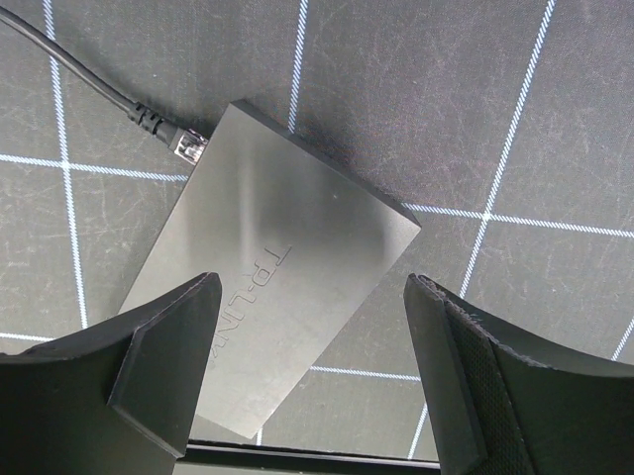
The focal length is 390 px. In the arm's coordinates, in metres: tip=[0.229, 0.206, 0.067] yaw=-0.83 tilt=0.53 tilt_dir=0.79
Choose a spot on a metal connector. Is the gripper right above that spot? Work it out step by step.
Metal connector: at (190, 143)
Going straight down, the gripper lands at: (314, 253)
Offset right in the image ≈ -0.053 m
Offset up in the image ≈ 0.049 m
Image right, in the arm's axes = (cos(yaw), sin(yaw)) = (cos(-0.83), sin(-0.83)) = (0.675, -0.738)
Image up, in the arm's axes = (-sin(yaw), cos(yaw)) = (0.738, 0.675)
Move = offset right × image right + offset up × image up = -0.053 × (0.675, -0.738) + 0.049 × (0.738, 0.675) = (0.000, 0.072) m
Goal = tip + move = (0.229, 0.206) + (0.000, 0.072) = (0.229, 0.278) m
Length of the move = √(0.000² + 0.072²) = 0.072 m
Lined up (within 0.02 m)? 0.072 ≥ 0.02, so no
